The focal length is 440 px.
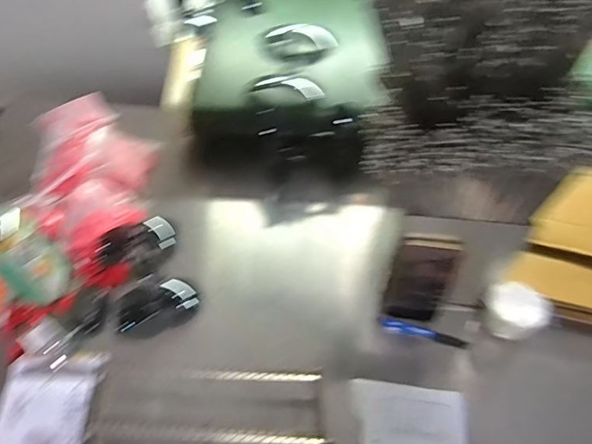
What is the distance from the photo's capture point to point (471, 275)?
74.1cm

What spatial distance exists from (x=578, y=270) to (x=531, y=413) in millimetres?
253

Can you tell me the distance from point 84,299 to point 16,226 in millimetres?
160

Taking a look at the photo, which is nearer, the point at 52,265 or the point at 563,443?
the point at 52,265

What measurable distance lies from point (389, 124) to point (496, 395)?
1.886ft

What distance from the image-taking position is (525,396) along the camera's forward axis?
789 millimetres

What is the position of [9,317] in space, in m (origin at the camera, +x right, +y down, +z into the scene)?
(-0.465, 0.155, 0.655)

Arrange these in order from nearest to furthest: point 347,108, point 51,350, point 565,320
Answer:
point 51,350 < point 565,320 < point 347,108

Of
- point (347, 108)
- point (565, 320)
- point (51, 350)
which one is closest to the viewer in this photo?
point (51, 350)

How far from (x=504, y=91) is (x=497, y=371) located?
0.515 metres

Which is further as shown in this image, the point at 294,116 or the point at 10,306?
the point at 294,116

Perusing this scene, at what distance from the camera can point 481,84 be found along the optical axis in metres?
0.481

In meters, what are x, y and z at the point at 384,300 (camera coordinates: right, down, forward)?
(0.131, 0.122, 0.716)

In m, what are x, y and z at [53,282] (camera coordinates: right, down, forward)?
(-0.399, 0.099, 0.673)

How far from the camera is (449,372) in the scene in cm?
83.3

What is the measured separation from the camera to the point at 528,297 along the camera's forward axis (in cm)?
67.3

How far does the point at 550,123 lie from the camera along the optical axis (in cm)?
47.2

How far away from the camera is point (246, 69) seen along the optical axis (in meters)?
0.888

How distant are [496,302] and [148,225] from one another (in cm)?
56.5

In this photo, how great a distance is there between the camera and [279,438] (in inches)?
20.85

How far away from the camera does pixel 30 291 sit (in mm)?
633

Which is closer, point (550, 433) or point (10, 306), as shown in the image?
point (10, 306)

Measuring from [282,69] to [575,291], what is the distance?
60.6 centimetres
